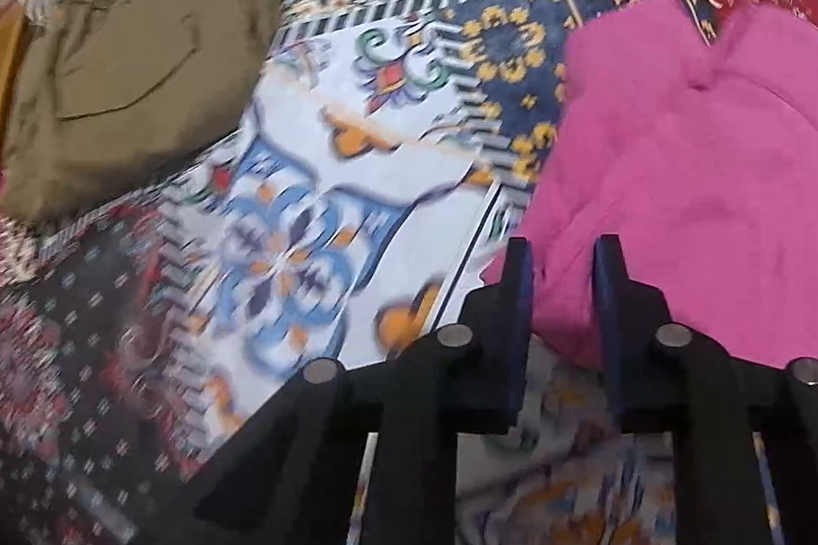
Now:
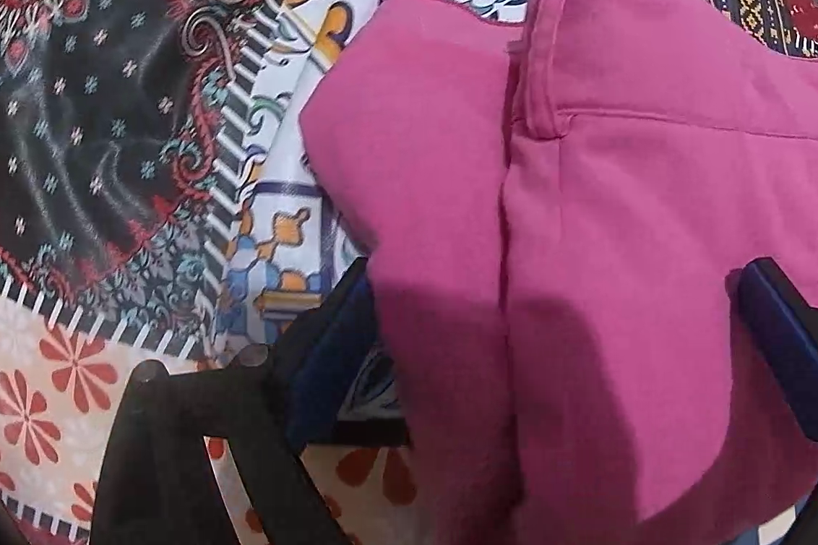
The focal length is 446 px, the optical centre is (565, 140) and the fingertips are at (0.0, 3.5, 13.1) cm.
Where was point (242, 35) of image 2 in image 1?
[177, 382]
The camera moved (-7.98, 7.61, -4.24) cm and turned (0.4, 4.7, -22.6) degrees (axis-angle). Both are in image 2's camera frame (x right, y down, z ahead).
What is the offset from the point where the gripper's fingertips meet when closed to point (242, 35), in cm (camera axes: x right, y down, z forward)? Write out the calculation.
In image 1: (177, 382)
Lens distortion: too large to triangulate
Depth by eye ≈ 14.2 cm
Right of the camera ≈ -13.1 cm
Down from the camera ≈ -4.3 cm
Offset = (right, down, depth) − fingertips = (-13.1, -4.3, 14.2) − (0.0, 3.5, 13.1) = (-13.1, -7.8, 1.1) cm
Is that point where the fingertips would close? no
